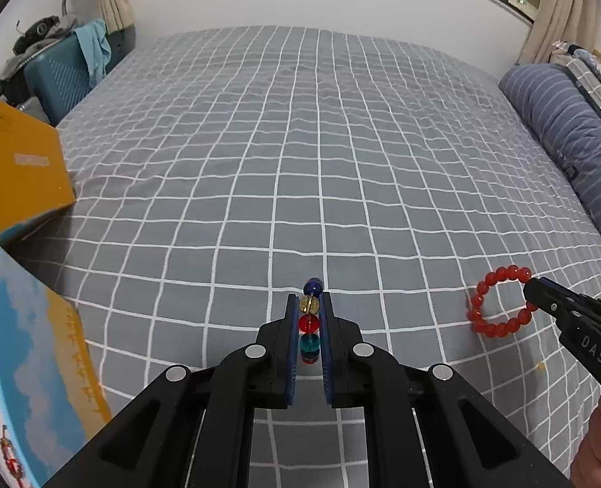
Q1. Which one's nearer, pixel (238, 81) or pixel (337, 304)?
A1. pixel (337, 304)

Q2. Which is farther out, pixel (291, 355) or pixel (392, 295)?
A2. pixel (392, 295)

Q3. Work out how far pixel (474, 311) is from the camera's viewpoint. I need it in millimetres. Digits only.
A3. 201

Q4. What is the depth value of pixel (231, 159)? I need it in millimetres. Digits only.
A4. 314

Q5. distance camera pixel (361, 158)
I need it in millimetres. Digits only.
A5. 333

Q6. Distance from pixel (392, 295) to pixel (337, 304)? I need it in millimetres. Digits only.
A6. 52

